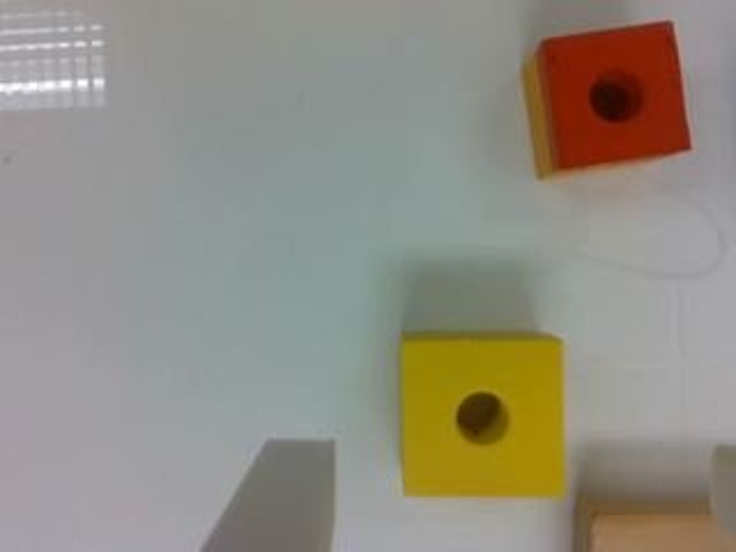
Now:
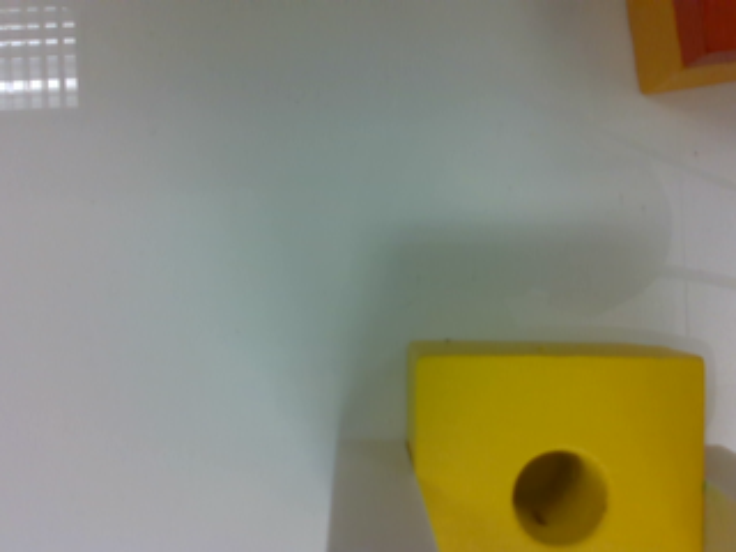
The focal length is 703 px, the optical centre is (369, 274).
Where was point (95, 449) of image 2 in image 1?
[205, 396]
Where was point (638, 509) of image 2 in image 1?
[520, 425]
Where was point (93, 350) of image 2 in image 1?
[204, 336]
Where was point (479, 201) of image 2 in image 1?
[439, 245]
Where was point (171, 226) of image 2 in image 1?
[250, 261]
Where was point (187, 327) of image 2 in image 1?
[260, 322]
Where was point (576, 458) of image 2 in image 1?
[489, 399]
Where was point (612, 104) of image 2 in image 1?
[520, 186]
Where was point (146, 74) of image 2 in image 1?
[235, 169]
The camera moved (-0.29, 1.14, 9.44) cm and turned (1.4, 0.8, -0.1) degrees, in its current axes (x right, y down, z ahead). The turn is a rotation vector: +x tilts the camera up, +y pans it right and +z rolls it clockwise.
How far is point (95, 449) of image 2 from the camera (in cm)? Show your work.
Same point in image 1: (205, 396)
Lens distortion: small
Corrected for the turn = (205, 396) rotated by (-1.4, -0.8, 0.1) degrees = (194, 414)
Disparity in x = 194 − 95 = 99 px
Pixels from centre = 194 − 369 = -175 px
Depth = (focal length × move right − pixels from centre × move ahead) ÷ disparity = (703 × (-0.29) − (-175) × 9.44) ÷ 99 = (-203.87 − (-1652)) ÷ 99 = 1448.13 ÷ 99 = 14.6 cm
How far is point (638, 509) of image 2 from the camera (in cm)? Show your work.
Same point in image 1: (520, 425)
Lens distortion: small
Corrected for the turn = (520, 425) rotated by (-1.4, -0.8, 0.1) degrees = (510, 443)
Disparity in x = 510 − 638 = -128 px
Pixels from centre = 510 − 369 = 141 px
Depth = (focal length × move right − pixels from centre × move ahead) ÷ disparity = (703 × (-0.29) − 141 × 9.44) ÷ (-128) = (-203.87 − 1331.04) ÷ (-128) = -1534.91 ÷ (-128) = 12.0 cm
